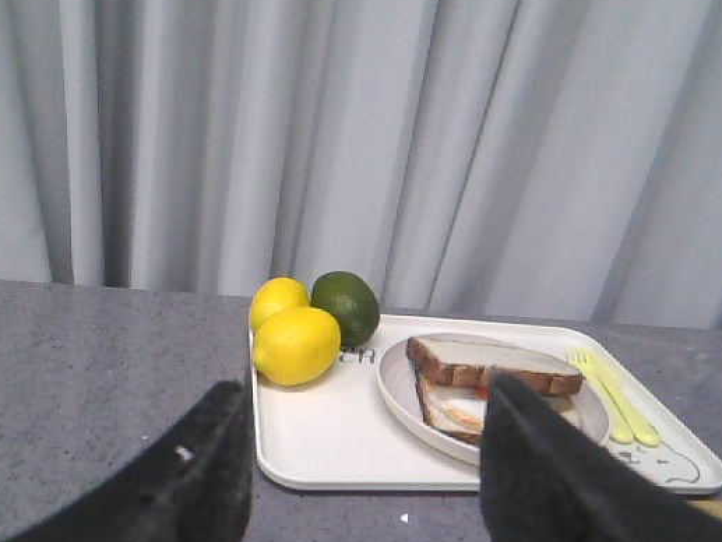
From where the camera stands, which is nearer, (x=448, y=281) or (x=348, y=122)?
(x=348, y=122)

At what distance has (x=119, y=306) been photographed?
2.229ft

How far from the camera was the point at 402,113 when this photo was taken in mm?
695

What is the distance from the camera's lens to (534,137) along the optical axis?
77.3 cm

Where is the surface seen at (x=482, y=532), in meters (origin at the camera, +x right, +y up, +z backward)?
(0.082, -0.176, -0.467)

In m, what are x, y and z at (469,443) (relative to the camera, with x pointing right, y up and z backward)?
(0.083, -0.132, -0.526)

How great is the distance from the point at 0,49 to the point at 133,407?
34.5 centimetres

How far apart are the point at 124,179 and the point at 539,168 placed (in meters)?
0.46

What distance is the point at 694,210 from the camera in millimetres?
848

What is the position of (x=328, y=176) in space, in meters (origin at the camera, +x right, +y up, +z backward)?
(-0.035, 0.102, -0.735)

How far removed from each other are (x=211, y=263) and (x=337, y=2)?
0.31m

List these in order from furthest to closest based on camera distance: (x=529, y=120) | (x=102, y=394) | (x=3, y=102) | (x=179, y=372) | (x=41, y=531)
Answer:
(x=529, y=120), (x=3, y=102), (x=179, y=372), (x=102, y=394), (x=41, y=531)

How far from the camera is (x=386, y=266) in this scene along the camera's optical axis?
2.543 ft

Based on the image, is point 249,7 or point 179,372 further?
point 249,7

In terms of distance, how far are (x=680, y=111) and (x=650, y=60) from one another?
0.237 ft

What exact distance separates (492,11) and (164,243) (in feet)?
1.35

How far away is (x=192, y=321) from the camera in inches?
26.50

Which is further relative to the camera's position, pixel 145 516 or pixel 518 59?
pixel 518 59

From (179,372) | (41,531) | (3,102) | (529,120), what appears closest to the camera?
(41,531)

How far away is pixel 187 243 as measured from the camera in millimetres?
760

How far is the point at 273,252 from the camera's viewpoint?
763 mm

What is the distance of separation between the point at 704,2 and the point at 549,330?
384 mm

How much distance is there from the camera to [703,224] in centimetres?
85.5
